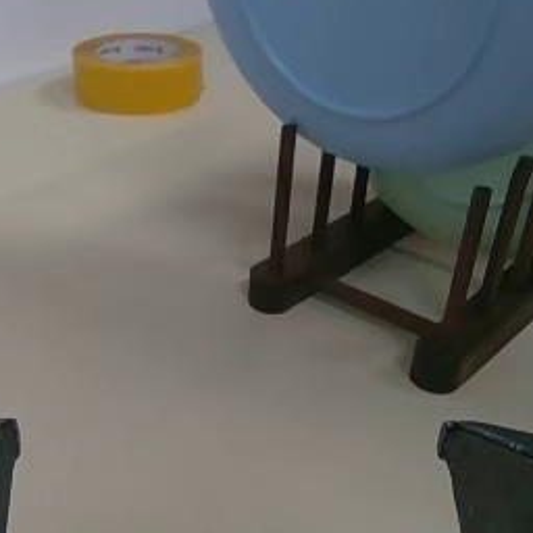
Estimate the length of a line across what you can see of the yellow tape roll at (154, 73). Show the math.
Actual size ~ 10.0 cm
Opposite edges: (75, 73), (200, 73)
Apparent size = 200 - 75 = 125 px
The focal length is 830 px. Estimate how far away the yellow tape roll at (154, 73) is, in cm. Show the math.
Distance = focal length * actual size / apparent size = 830 * 10.0 / 125 = 66.4 cm
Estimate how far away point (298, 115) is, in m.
0.353
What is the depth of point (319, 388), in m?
0.365
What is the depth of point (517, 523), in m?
0.085
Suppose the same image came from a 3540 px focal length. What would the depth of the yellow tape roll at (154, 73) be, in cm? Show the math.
Distance = focal length * actual size / apparent size = 3540 * 10.0 / 125 = 283.2 cm
